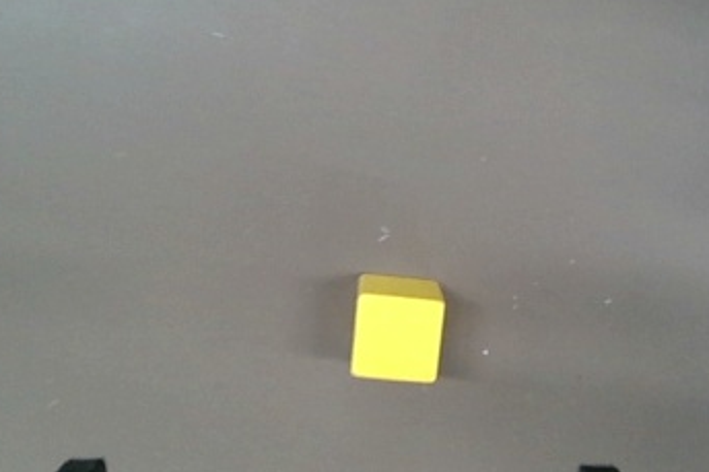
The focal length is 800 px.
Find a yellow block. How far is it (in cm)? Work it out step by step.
Position in the image: (400, 310)
Edges: (354, 324), (441, 333)
Size in pixels = √((441 − 354)² + (333 − 324)²) = 87 px
Real size ≈ 4.9 cm
Depth = focal length × real size ÷ size in pixels = 800 × 4.9 ÷ 87 = 45.1 cm
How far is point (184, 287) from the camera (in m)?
0.50
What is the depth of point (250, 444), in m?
0.52
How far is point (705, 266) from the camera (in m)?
0.49
